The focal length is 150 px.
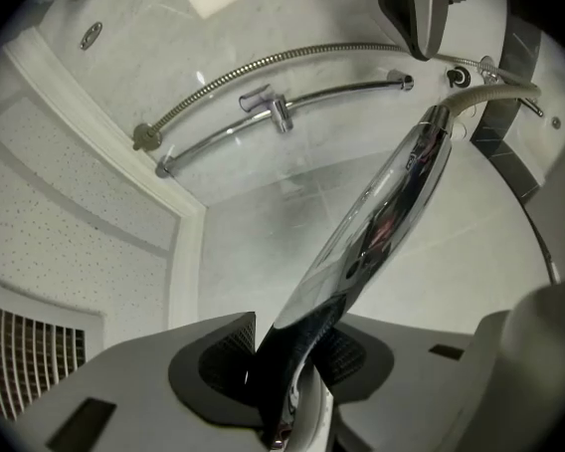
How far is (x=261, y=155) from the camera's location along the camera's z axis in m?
0.40

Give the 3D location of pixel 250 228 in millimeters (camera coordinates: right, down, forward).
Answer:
(-93, 7, 424)

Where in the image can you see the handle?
(383, 212)

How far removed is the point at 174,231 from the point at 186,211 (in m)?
0.09

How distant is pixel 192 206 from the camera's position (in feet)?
1.56

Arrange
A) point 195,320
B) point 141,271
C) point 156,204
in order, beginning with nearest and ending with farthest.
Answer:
point 141,271
point 195,320
point 156,204

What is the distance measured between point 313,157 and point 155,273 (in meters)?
0.55

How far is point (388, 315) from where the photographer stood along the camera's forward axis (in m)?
0.24

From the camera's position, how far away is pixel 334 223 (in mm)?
363

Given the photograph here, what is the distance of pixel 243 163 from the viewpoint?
1.342 ft

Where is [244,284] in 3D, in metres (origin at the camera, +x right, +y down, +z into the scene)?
(-0.095, 0.144, 0.350)

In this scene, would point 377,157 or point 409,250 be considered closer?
point 409,250

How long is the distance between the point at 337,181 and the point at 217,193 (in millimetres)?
389

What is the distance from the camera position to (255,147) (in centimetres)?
37.2

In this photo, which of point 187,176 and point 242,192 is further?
point 242,192

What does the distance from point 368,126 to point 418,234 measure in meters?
0.31

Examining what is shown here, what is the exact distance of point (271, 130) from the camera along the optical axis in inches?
13.33

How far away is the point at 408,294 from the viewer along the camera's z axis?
9.52 inches
